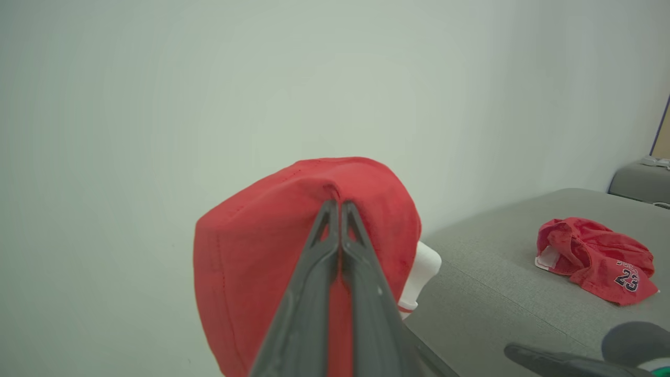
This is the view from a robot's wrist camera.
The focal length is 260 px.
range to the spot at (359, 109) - 504mm
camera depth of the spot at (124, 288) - 390mm
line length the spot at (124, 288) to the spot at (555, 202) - 1267mm
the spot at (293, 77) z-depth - 418mm
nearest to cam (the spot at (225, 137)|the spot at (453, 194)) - the spot at (225, 137)
